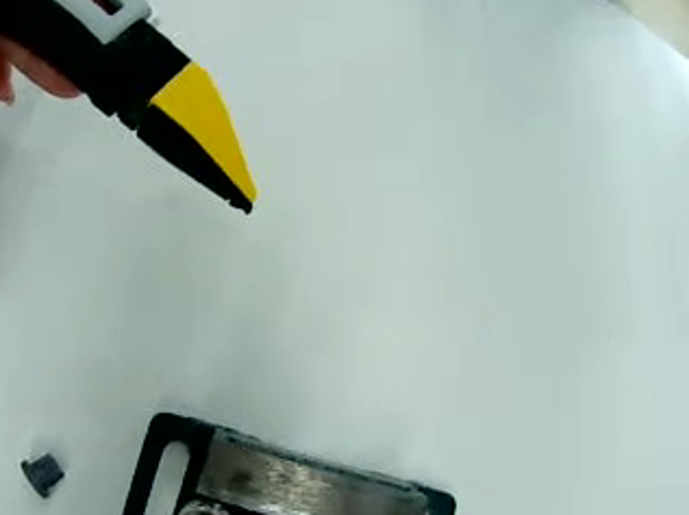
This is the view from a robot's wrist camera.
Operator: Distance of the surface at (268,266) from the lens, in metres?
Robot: 0.208 metres
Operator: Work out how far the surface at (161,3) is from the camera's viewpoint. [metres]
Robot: 0.265 metres
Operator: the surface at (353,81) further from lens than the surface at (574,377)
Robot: Yes
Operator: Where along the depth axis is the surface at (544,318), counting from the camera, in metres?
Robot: 0.229 metres
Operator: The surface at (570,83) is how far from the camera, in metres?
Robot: 0.315 metres
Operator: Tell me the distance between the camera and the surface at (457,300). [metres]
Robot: 0.221 metres
